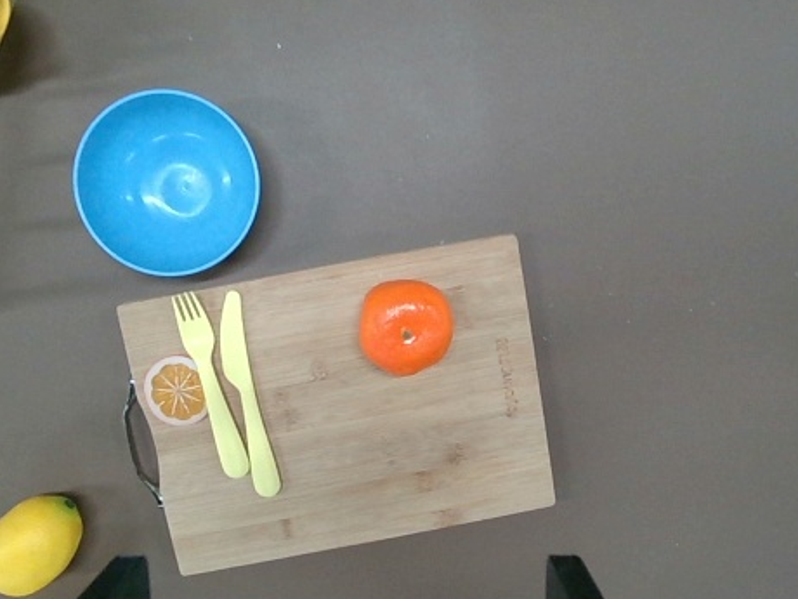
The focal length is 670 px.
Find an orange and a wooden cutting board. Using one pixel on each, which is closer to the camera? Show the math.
Orange: pixel (408, 313), depth ≈ 49.9 cm
Wooden cutting board: pixel (384, 455), depth ≈ 56.7 cm
Compare the depths: 49.9 < 56.7
Closer: orange
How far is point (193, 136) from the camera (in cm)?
51.9
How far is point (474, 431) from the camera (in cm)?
56.9
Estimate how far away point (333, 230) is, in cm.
55.6
